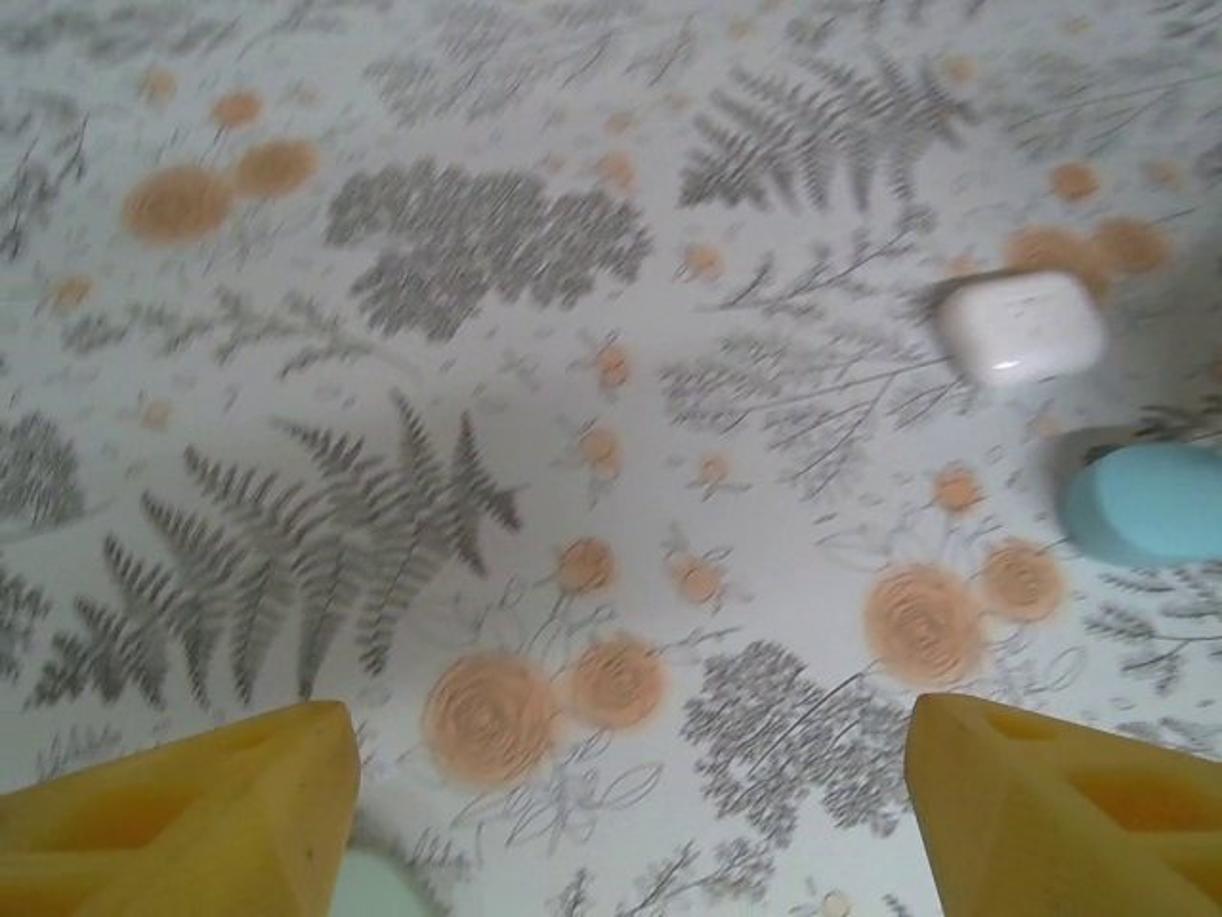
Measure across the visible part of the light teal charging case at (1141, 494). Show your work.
True size ≈ 4.2 cm
Edge pixels: (1141, 446), (1141, 566)
Size in pixels = 566 − 446 = 120 px
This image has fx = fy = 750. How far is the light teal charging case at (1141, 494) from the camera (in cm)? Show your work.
Distance = focal length × true size / size in pixels = 750 × 4.2 / 120 = 26.2 cm
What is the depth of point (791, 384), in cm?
28.6
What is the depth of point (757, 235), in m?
0.313
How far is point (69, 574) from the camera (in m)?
0.239
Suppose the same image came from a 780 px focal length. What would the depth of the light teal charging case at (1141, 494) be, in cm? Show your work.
Distance = focal length × true size / size in pixels = 780 × 4.2 / 120 = 27.3 cm
